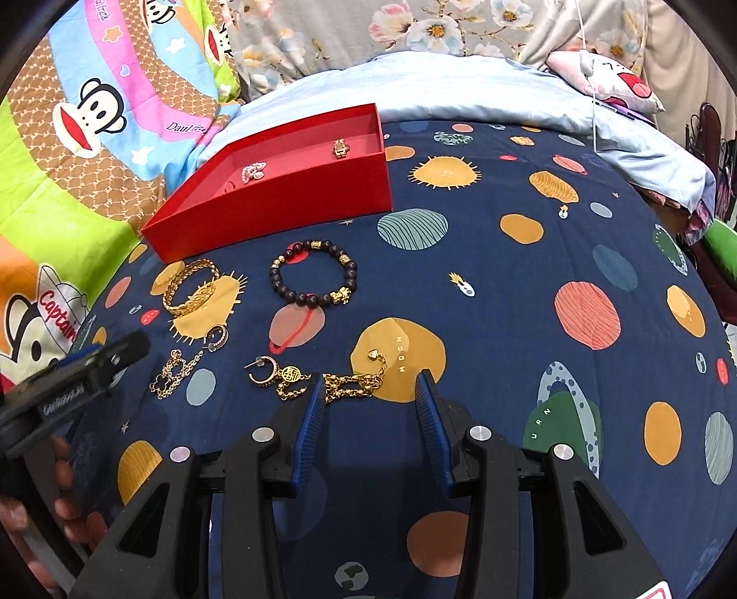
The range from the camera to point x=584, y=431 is 94 millimetres.
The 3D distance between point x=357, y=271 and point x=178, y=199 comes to 252 millimetres.
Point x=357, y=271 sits 181 millimetres from the camera.
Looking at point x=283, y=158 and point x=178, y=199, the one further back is point x=283, y=158.
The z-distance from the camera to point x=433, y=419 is 87 millimetres.
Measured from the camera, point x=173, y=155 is 387 millimetres away.
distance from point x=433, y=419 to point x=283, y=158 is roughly 401 millimetres
